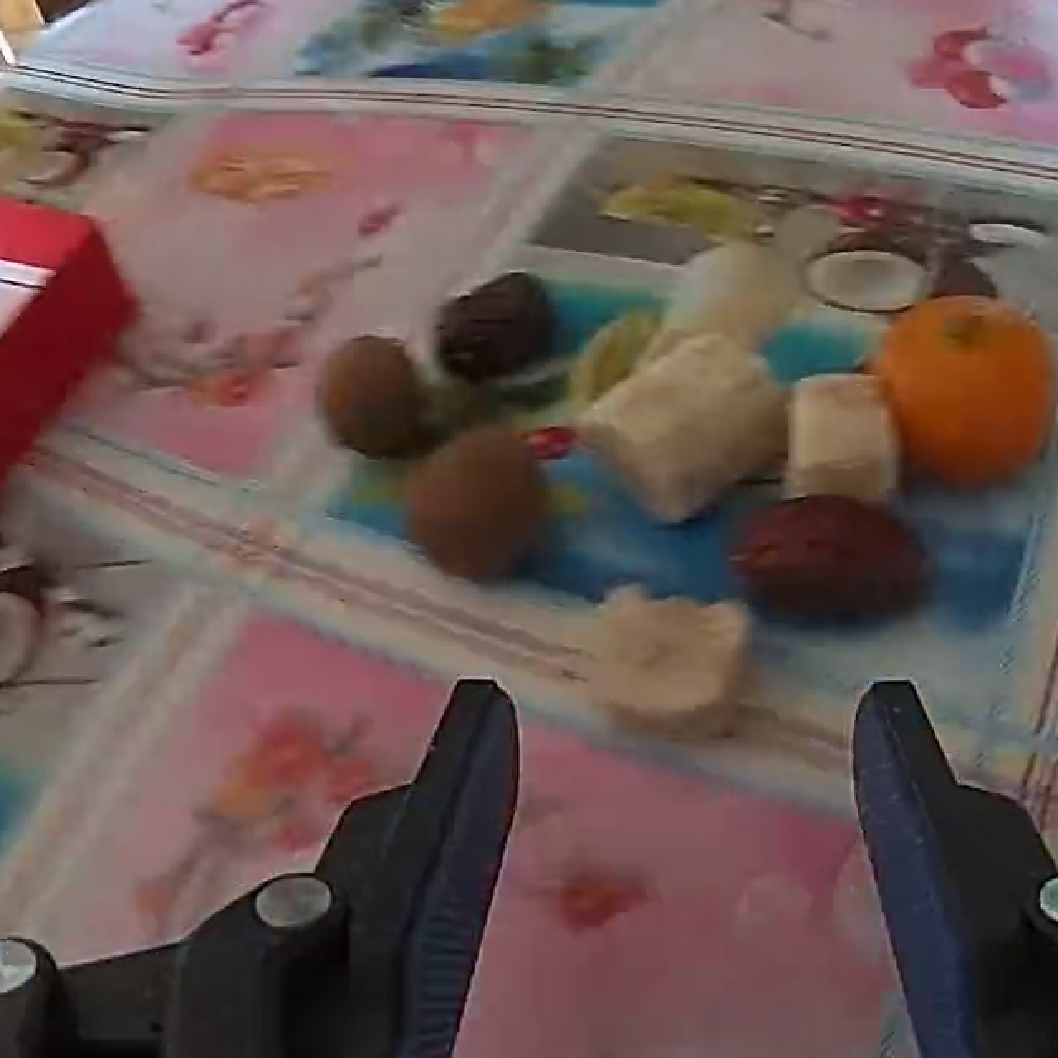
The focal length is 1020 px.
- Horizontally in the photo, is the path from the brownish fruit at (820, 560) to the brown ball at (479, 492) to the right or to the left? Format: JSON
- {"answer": "left"}
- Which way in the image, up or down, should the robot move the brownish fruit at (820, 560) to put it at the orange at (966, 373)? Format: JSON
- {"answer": "up"}
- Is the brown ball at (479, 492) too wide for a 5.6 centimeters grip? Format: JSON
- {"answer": false}
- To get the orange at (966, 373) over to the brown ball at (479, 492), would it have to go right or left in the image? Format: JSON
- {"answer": "left"}
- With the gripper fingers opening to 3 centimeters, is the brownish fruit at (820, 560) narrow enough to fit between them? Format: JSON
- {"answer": true}
